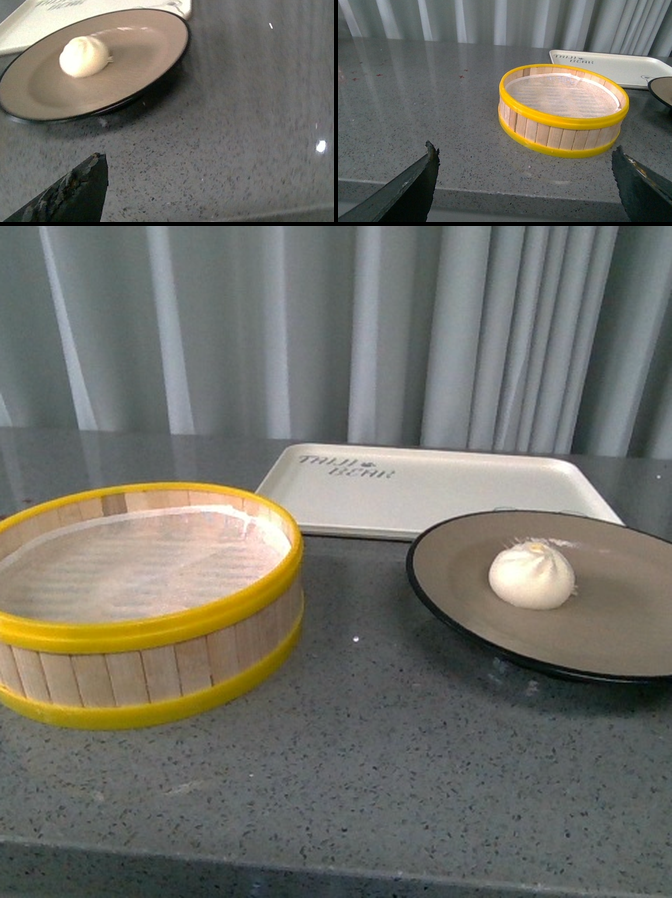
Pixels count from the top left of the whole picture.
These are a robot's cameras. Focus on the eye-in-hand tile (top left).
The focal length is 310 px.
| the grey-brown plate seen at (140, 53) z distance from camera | 38 centimetres |
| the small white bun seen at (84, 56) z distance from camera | 35 centimetres |
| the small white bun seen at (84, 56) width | 6 centimetres |
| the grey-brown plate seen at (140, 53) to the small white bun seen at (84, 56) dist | 7 centimetres |
